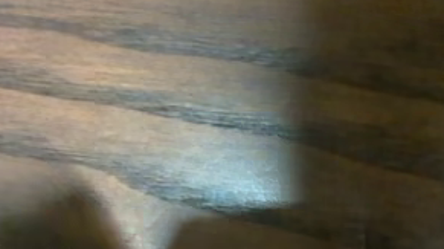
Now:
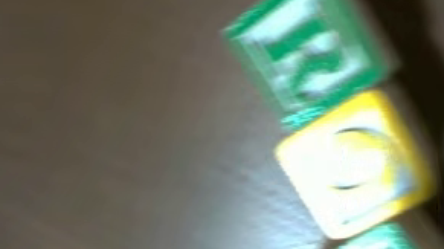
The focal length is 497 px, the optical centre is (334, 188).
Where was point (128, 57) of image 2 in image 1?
out of view
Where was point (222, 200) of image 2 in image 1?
out of view
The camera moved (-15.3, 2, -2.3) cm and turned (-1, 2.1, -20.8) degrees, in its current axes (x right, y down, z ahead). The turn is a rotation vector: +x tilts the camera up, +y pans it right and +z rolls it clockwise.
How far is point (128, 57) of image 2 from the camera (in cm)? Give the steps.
Match in image 1: out of view, so can't triangulate
Depth ≈ 16.1 cm
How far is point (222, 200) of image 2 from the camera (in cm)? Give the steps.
Match in image 1: out of view, so can't triangulate
Depth ≈ 16.9 cm
